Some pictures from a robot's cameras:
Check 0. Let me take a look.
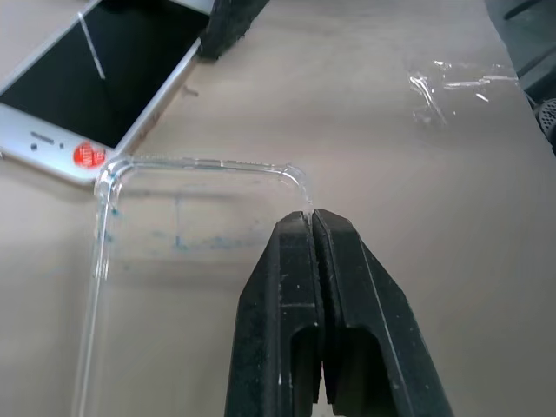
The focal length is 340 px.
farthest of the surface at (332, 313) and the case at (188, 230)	The case at (188, 230).
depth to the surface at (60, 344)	95mm.
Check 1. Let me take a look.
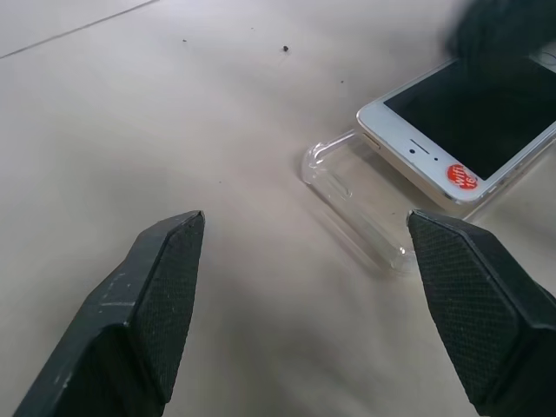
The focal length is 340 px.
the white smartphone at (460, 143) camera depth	131mm.
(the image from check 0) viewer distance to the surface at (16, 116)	122mm.
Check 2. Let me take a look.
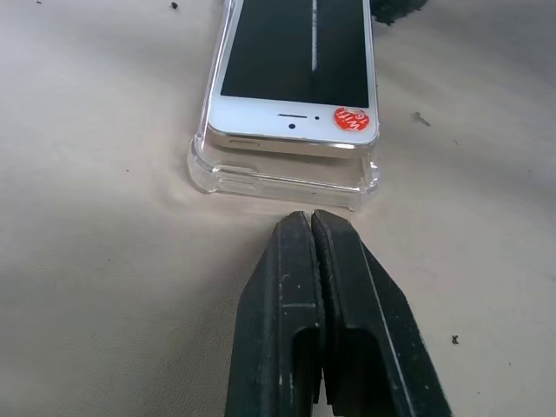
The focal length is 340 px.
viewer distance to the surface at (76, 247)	100mm.
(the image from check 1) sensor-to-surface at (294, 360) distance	92mm.
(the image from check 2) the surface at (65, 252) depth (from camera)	99mm.
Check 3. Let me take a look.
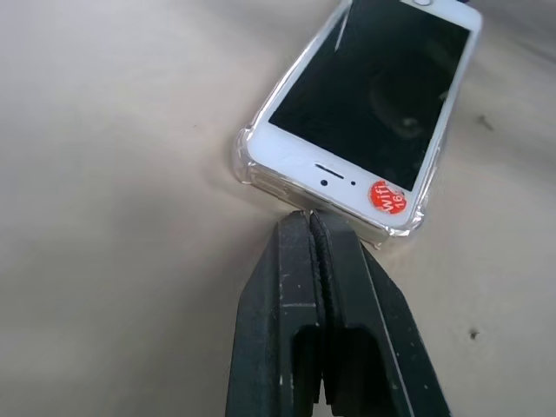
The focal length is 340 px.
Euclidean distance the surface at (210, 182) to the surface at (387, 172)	56mm.
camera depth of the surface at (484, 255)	110mm.
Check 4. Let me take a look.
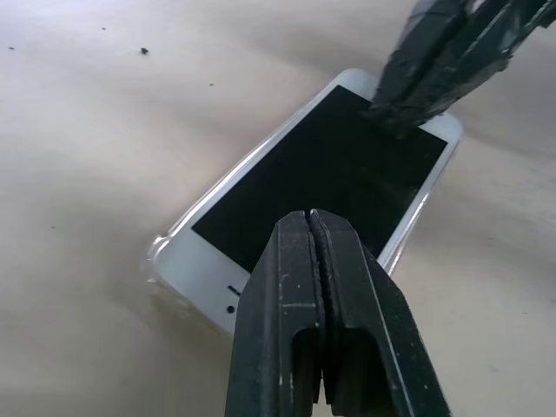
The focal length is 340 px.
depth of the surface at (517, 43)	110mm.
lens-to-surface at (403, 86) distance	120mm.
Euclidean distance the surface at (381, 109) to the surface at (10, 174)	131mm.
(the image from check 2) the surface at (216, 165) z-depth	108mm.
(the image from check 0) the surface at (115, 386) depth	94mm.
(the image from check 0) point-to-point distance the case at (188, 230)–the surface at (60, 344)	49mm.
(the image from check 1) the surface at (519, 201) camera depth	131mm.
